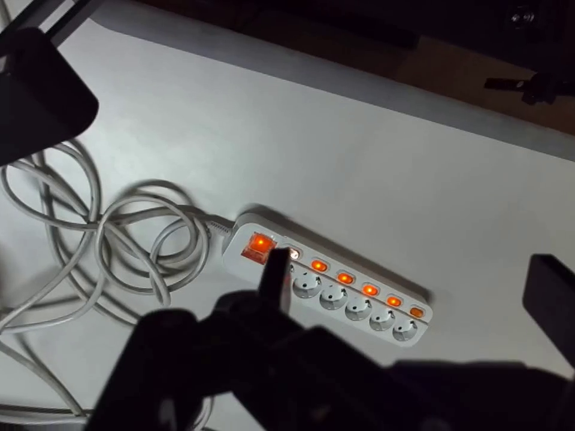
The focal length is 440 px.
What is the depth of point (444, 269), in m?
0.657
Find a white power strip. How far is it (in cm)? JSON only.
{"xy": [340, 289], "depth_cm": 59.8}
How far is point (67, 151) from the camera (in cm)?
48.6
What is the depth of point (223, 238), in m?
0.563
